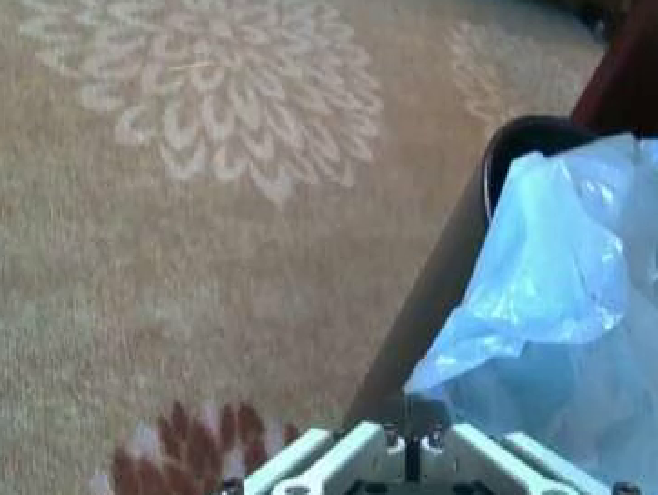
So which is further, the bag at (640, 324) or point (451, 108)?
Point (451, 108)
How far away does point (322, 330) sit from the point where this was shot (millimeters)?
544 mm
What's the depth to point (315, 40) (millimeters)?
821 mm
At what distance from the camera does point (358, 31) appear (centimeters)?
89 cm
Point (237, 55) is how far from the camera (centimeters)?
73 cm
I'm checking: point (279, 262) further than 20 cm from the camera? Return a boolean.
True
